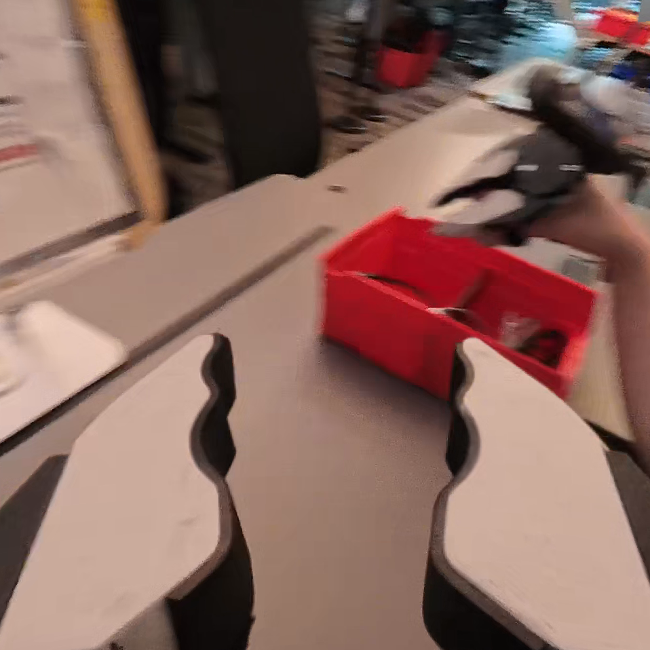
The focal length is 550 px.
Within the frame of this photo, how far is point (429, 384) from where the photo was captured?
602 mm

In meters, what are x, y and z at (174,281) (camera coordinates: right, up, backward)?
(-0.182, 0.048, -0.689)

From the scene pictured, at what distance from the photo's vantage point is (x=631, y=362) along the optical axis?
510mm

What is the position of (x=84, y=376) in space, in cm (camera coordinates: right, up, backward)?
(-22.7, -5.4, -52.7)

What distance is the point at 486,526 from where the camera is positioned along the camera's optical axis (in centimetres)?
7.4

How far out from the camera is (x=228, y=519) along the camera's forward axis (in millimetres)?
77

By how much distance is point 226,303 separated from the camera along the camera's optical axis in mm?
677

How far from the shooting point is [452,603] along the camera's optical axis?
66 millimetres

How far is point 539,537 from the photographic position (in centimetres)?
7.2

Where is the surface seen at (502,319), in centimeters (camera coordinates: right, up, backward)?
(24.0, 0.2, -72.7)

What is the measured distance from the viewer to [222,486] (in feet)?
0.27

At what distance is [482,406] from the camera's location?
0.10 metres
